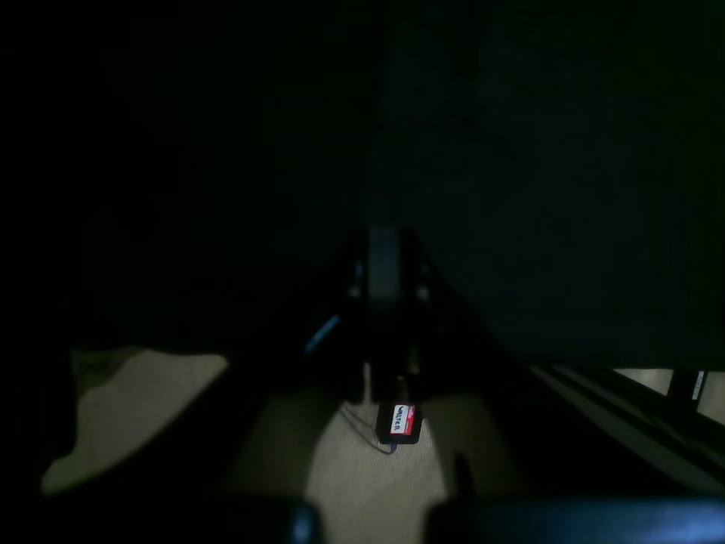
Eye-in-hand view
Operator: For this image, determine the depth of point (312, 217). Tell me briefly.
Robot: 6.1 inches or so.
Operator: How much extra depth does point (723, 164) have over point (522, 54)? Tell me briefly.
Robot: It's 1.1 inches farther away.
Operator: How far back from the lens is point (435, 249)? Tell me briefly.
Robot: I'd estimate 6.5 inches.
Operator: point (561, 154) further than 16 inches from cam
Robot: No
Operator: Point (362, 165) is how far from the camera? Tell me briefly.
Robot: Depth: 6.1 inches.
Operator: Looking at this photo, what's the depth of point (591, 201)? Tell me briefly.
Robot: Point (591, 201) sits about 7.0 inches away.
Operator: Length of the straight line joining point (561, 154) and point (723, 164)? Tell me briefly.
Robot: ~3.6 inches
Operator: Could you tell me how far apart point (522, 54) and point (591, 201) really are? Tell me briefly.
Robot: About 2.7 inches.
